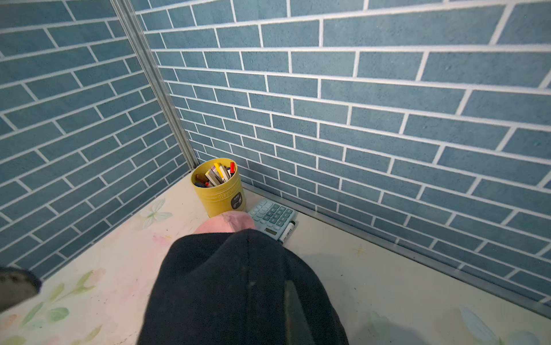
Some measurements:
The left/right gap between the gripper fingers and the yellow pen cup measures 0.14 metres to the left.
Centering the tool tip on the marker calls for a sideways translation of 0.02 metres to the right.
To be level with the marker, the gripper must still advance 0.34 metres.
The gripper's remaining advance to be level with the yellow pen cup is 0.33 metres.
